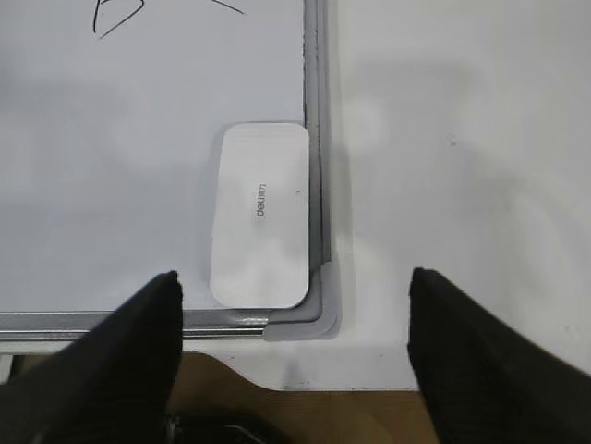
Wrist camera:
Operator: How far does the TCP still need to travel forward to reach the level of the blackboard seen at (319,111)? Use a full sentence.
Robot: Counting only the direction the gripper points, the blackboard seen at (319,111) is ahead of the jaw tips by 25.5cm.
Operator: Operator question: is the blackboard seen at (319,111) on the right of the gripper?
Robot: yes
